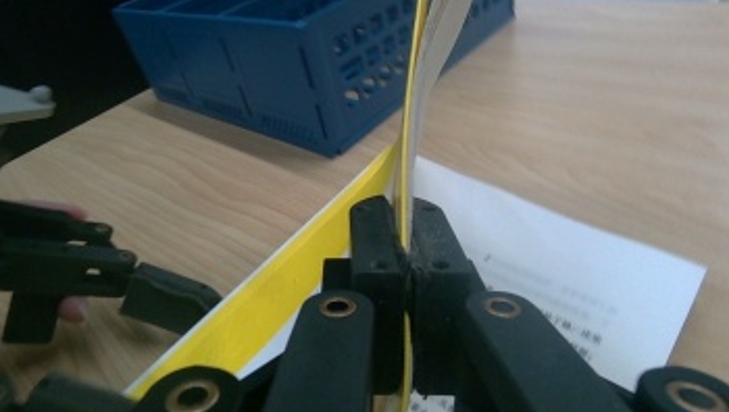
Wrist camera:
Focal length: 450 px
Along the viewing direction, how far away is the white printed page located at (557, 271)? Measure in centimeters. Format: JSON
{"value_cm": 19.8}

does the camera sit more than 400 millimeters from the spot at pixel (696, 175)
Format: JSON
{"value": false}

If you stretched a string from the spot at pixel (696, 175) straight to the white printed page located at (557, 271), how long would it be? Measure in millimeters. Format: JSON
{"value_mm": 96}

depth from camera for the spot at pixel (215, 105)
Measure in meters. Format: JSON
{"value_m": 0.368}

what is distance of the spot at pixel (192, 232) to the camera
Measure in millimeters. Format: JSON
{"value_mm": 269}

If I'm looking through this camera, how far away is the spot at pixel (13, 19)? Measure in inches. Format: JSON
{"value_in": 33.3}

